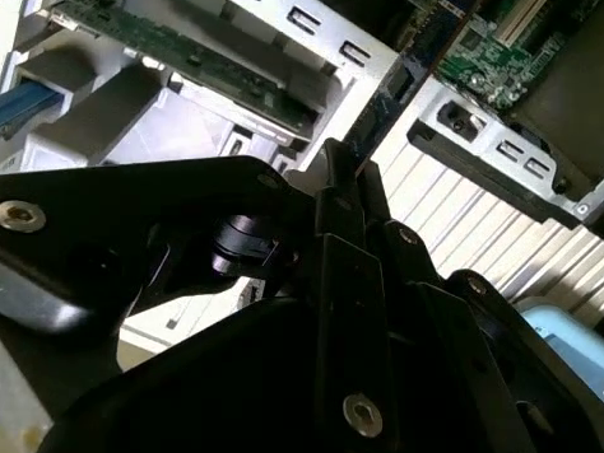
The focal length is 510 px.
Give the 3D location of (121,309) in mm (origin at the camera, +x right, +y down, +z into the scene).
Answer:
(-25, 11, 71)

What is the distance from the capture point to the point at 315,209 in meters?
0.115

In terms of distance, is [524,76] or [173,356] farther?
[524,76]

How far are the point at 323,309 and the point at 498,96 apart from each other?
0.318 m

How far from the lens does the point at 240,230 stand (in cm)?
10.5

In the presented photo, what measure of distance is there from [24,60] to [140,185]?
332 millimetres

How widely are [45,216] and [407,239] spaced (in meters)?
0.079

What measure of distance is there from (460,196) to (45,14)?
311 mm

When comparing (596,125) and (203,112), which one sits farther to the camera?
(203,112)

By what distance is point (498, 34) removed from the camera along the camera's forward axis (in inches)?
12.52

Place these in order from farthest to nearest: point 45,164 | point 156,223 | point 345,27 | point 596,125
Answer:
1. point 596,125
2. point 45,164
3. point 345,27
4. point 156,223

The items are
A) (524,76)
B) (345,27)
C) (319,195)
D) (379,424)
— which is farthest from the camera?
(524,76)

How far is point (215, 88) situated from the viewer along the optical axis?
0.928 ft

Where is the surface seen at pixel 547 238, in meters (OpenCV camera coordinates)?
(0.210, 0.010, 0.423)

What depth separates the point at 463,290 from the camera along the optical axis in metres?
0.113

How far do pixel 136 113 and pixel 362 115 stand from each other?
204 mm

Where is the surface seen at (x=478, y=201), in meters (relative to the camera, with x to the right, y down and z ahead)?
(0.144, -0.020, 0.406)

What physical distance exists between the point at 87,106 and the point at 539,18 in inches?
11.29

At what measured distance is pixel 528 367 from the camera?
98mm

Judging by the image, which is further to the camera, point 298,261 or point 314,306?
point 298,261

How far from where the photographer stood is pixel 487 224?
0.417 metres

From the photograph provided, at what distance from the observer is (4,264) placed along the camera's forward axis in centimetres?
6.7

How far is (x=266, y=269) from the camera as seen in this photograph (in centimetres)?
11.1
